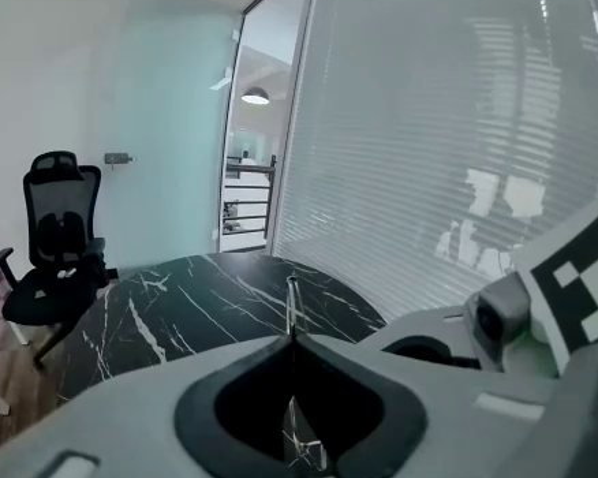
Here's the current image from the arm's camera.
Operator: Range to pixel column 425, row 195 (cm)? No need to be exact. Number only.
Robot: 54
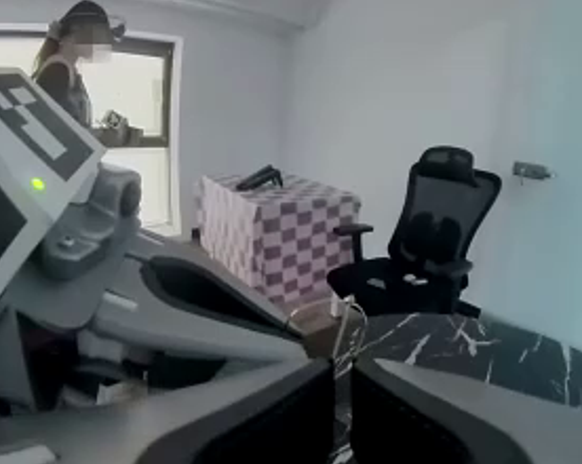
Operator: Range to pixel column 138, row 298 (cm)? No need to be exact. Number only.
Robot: 13
